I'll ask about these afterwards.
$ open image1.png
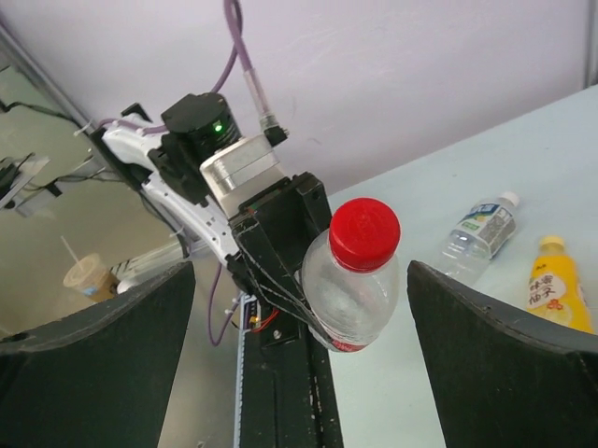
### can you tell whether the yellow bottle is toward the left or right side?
Right.

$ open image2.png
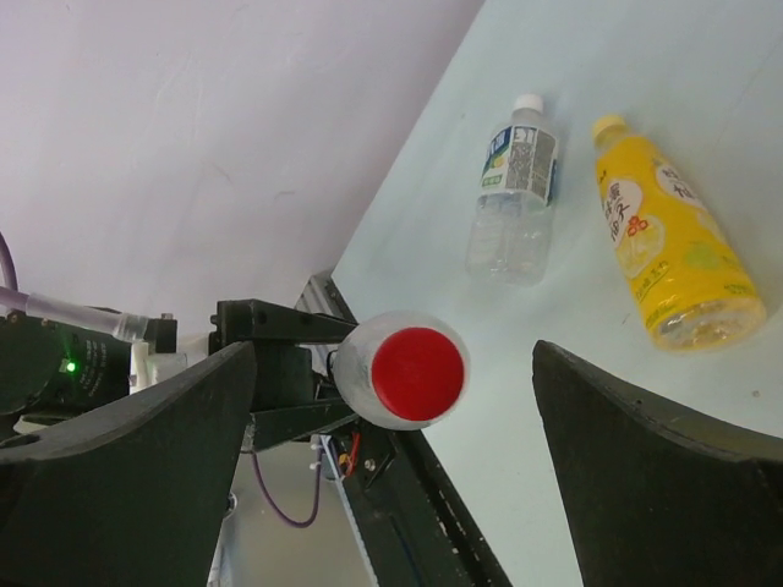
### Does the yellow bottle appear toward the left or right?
Right.

